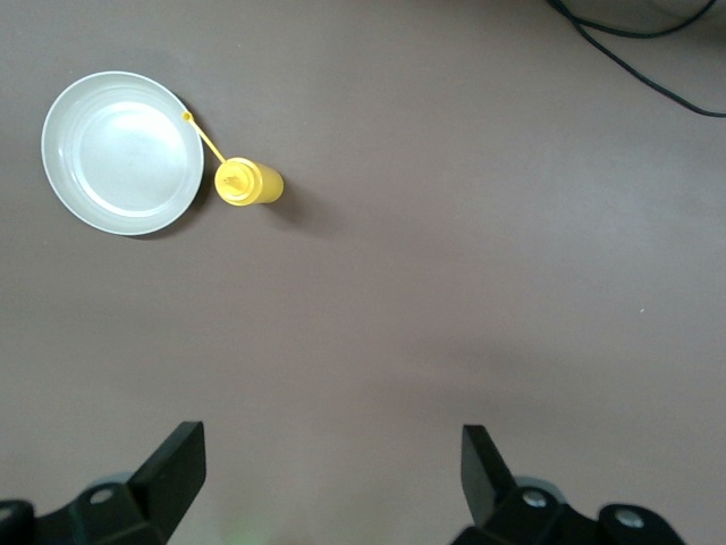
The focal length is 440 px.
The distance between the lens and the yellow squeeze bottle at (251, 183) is 17.1 inches.
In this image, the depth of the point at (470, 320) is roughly 24.1 inches.
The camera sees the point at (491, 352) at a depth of 24.4 inches.
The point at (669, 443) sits 25.6 inches from the camera.
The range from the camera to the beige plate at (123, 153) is 22.1 inches.
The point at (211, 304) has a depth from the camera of 23.6 inches.
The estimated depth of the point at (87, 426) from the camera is 24.5 inches.
